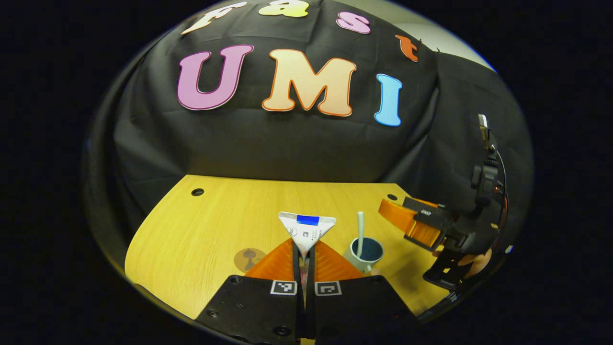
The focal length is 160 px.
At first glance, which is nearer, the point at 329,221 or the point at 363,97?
the point at 329,221

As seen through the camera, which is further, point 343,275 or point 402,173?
point 402,173

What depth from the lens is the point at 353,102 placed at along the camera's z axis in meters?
0.55

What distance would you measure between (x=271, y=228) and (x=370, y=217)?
1.221 feet

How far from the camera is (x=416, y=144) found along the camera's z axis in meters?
0.69

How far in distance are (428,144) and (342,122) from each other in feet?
1.86

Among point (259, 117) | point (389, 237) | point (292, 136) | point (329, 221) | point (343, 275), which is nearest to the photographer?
point (343, 275)

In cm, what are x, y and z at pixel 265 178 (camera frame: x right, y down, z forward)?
(-18.3, 1.4, 67.0)

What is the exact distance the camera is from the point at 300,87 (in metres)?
0.49

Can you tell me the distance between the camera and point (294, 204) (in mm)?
555

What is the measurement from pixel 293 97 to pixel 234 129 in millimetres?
265

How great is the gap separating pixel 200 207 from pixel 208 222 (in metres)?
0.09

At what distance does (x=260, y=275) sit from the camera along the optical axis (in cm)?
7.4

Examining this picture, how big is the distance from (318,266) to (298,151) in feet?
1.89

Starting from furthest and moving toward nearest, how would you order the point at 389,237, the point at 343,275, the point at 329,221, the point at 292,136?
the point at 292,136 → the point at 389,237 → the point at 329,221 → the point at 343,275

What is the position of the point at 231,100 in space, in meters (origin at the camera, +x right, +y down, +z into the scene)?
(-0.273, -0.313, 0.453)

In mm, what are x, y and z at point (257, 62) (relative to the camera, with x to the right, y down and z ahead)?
(-175, -467, 392)

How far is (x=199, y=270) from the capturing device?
0.22 metres

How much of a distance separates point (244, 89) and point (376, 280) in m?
0.63

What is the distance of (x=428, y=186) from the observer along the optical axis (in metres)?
0.68

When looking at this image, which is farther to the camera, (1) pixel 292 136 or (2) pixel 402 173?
(2) pixel 402 173

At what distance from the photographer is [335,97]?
530 mm

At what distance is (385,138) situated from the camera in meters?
0.65
